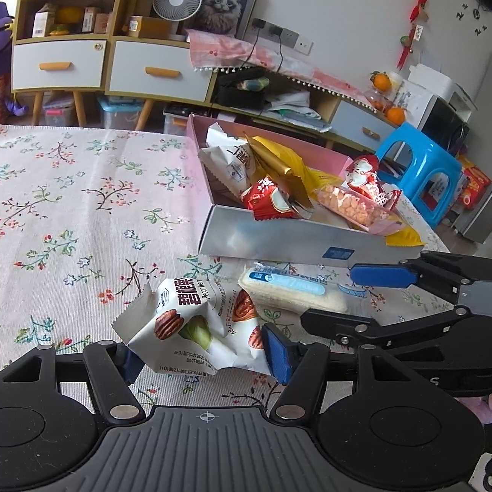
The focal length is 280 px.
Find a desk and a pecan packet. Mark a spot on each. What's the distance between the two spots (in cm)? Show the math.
Desk: pixel (38, 212), depth ≈ 21.2 cm
Pecan packet: pixel (196, 326), depth ≈ 12.1 cm
Gap in the image plane ≈ 16.0 cm
Depth gap = 21.2 - 12.1 = 9.1 cm
Straight-line distance = √(gap in the image plane² + depth gap²) = √(16.0² + 9.1²) = 18.4 cm
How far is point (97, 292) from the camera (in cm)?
17.7
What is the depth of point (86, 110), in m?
0.936
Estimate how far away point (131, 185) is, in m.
0.266
